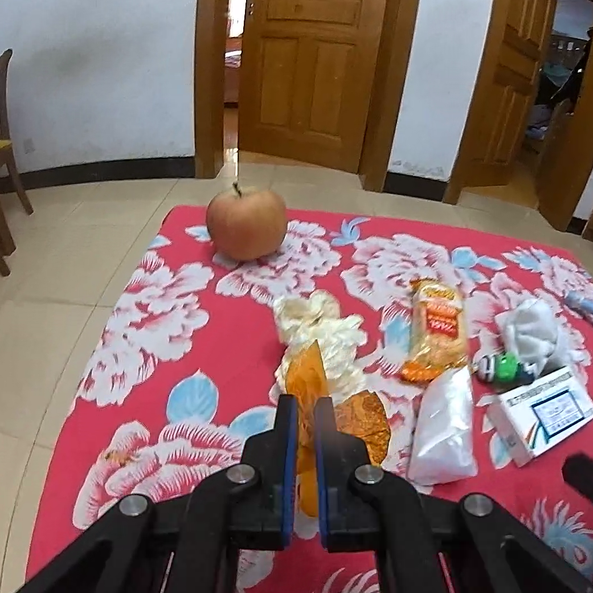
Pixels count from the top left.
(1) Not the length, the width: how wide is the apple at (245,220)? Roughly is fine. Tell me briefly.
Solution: 7 cm or so.
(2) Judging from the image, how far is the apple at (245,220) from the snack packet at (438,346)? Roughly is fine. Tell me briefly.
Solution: Around 17 cm.
